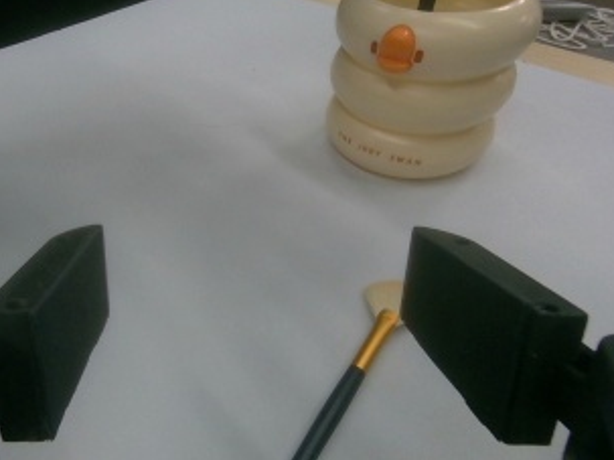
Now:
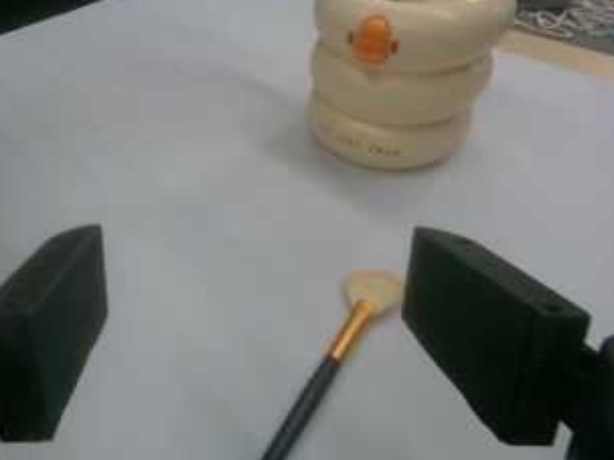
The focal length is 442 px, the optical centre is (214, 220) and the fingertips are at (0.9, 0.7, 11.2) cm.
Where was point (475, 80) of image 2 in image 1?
[498, 90]
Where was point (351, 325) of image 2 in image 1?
[375, 335]
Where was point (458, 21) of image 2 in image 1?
[484, 31]
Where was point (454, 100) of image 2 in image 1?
[477, 110]
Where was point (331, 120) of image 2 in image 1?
[351, 129]
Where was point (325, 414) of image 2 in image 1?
[349, 424]
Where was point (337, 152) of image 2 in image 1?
[357, 162]
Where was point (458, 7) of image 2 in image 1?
[484, 17]
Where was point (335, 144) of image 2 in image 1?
[355, 154]
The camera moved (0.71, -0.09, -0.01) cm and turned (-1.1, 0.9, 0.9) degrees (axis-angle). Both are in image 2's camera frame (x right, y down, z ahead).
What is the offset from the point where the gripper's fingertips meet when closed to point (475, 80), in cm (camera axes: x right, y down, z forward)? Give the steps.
Match in image 1: (498, 90)
Lens distortion: small
Corrected for the turn = (498, 90) rotated by (1.1, -0.9, -0.9) degrees = (488, 78)
Disparity in x = 488 - 475 = 13 px
Pixels from centre = 488 - 214 = 274 px
Depth = (focal length · move right - pixels from centre · move ahead) / disparity = (442 · 0.71 - 274 · (-0.01)) / 13 = (313.82 - (-2.74)) / 13 = 316.56 / 13 = 24.4 cm
Right of the camera ≈ 14.6 cm
Down from the camera ≈ -7.9 cm
From the fingertips = (right, down, depth) - fingertips = (14.6, -7.9, 24.4) - (0.9, 0.7, 11.2) = (13.7, -8.6, 13.2) cm
If I closed now, would that point be between the fingertips? no
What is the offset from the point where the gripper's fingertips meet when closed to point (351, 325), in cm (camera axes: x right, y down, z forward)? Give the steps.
Match in image 1: (375, 335)
Lens distortion: small
Corrected for the turn = (375, 335) rotated by (1.1, -0.9, -0.9) degrees = (368, 323)
Disparity in x = 368 - 351 = 17 px
Pixels from centre = 368 - 214 = 154 px
Depth = (focal length · move right - pixels from centre · move ahead) / disparity = (442 · 0.71 - 154 · (-0.01)) / 17 = (313.82 - (-1.54)) / 17 = 315.36 / 17 = 18.6 cm
Right of the camera = (x - centre x) · depth / focal length = (351 - 214) · 18.6 / 442 = 5.8 cm
Down from the camera = (y - centre y) · depth / focal length = (325 - 220) · 18.6 / 442 = 4.4 cm
From the fingertips = (right, down, depth) - fingertips = (5.8, 4.4, 18.6) - (0.9, 0.7, 11.2) = (4.9, 3.7, 7.4) cm
If I closed now, would that point be between the fingertips? no
